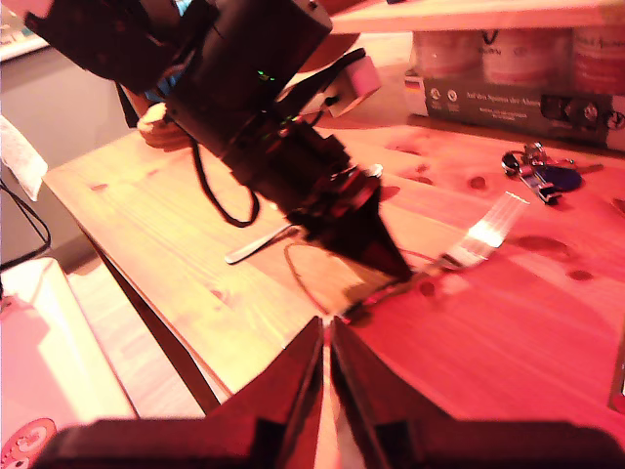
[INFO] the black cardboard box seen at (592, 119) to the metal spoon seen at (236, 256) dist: 14.6 inches.
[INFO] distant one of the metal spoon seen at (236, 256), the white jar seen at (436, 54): The white jar.
